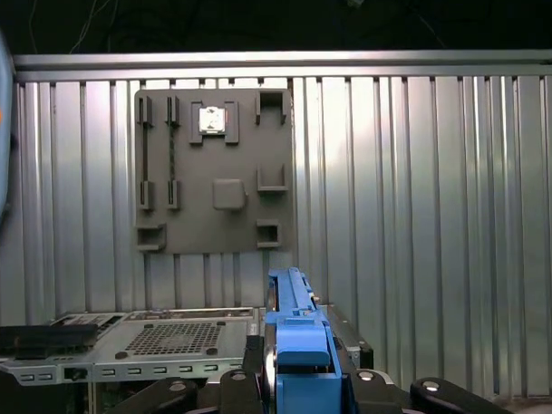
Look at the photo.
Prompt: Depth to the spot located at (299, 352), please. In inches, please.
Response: 4.6

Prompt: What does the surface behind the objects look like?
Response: It is a silvery metal surface with many parallel ribs.

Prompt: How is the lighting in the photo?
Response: The lighting is uneven, with reflections on the metal and a very dark area along the top.

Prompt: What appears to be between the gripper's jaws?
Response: a blue plastic piece

